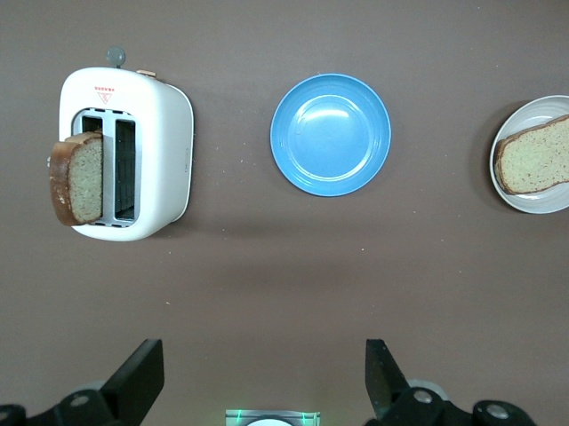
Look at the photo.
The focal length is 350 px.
Say the gripper slides left. Does it end up farther from the toaster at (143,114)? Yes or no? No.
Considering only down and up in the image, which one brings the gripper closer to the toaster? Up.
Do your fingertips sit right of the bread slice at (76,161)? Yes or no? Yes.
Will the fingertips go beyond the toaster if the gripper is pushed forward 7.9 inches? Yes or no? No.
